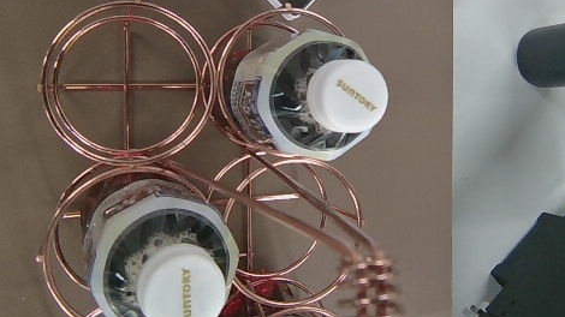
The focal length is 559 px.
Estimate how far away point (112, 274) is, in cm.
22.8
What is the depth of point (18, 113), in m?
0.376
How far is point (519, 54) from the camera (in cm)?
65.2
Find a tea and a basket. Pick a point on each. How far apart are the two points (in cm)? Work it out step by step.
Tea: pixel (347, 95), depth: about 23.3 cm
Basket: pixel (125, 83), depth: about 40.1 cm
Gap across the image: about 15.3 cm
Depth gap = 40.1 - 23.3 = 16.8 cm
Distance = sqrt(gap across the image^2 + depth gap^2) = sqrt(15.3^2 + 16.8^2) = 22.7 cm
